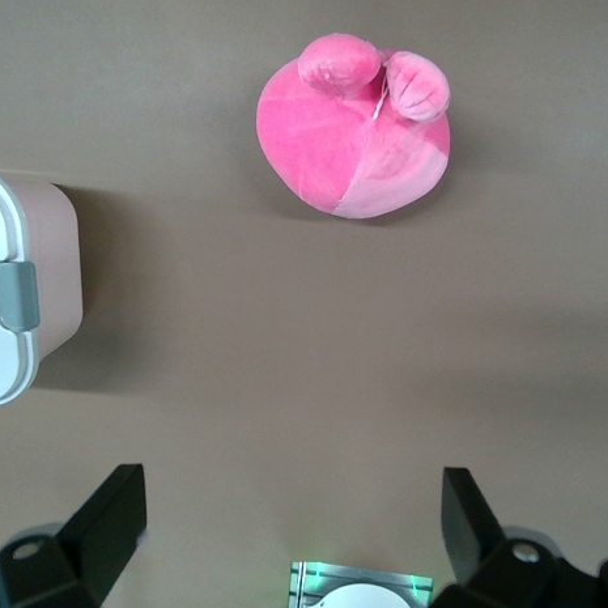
fingertip offset to the bright pink plush toy located at (351,117) (cm): right: 2.8, up: 17.4, forward: 26.1
